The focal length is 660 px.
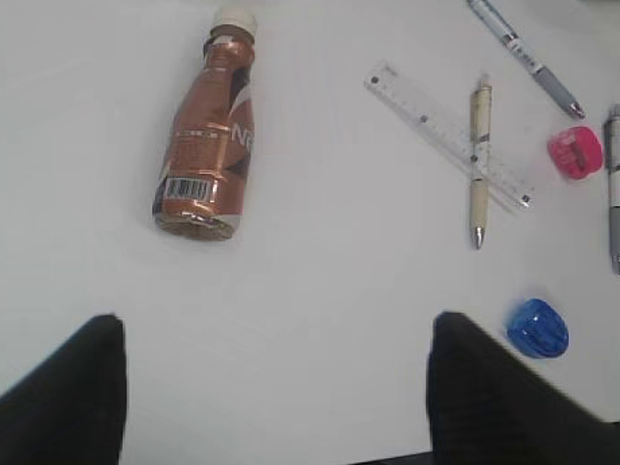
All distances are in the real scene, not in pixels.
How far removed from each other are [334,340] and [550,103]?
280mm

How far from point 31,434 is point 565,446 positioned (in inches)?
2.46

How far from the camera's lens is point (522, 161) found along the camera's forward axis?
551mm

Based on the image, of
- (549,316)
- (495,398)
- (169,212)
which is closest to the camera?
(495,398)

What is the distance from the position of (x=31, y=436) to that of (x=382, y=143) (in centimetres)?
45.7

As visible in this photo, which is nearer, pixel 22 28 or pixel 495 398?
pixel 495 398

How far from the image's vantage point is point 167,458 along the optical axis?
1.387 feet

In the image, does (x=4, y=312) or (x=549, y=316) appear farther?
(x=549, y=316)

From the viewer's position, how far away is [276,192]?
0.482 metres

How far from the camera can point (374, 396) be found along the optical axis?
18.58 inches

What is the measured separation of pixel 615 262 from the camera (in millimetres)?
552

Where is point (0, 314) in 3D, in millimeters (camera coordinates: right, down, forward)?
(-193, 51, 410)

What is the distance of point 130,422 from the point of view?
0.420 metres

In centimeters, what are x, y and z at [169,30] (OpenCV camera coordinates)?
(-10.6, -15.2, 48.5)

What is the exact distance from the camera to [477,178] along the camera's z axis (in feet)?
1.727

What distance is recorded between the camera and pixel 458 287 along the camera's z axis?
1.671 ft

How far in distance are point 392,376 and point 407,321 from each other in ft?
0.134

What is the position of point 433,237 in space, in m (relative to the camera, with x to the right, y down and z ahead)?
(0.093, 0.004, 0.512)

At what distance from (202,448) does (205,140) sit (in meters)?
0.196

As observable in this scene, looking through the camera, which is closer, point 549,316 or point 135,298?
point 135,298

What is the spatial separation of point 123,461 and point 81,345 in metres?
0.345

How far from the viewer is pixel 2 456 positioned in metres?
0.074

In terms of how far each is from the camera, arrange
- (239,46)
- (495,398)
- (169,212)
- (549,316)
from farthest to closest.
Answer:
(549,316) → (239,46) → (169,212) → (495,398)
